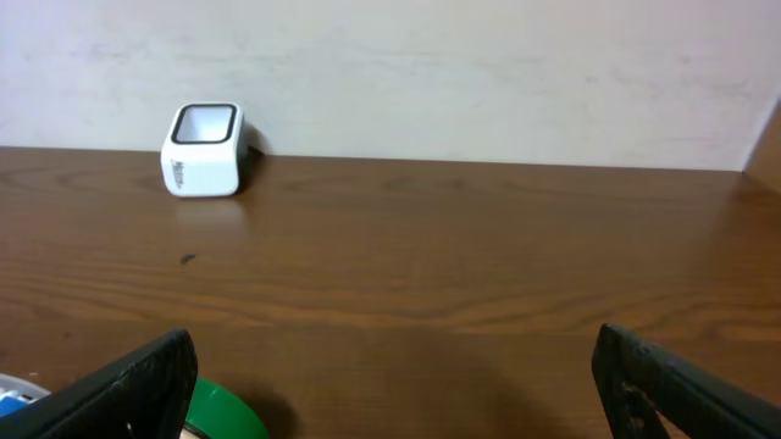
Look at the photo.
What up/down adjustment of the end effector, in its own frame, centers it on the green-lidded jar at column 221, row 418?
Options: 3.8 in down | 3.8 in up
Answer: 3.8 in down
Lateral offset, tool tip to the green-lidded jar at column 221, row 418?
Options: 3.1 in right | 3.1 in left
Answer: 3.1 in left
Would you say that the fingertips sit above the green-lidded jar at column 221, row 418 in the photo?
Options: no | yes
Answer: yes
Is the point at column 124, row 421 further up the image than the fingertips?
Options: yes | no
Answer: no
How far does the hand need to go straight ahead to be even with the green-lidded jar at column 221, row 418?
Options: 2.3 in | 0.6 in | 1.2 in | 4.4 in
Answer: 2.3 in
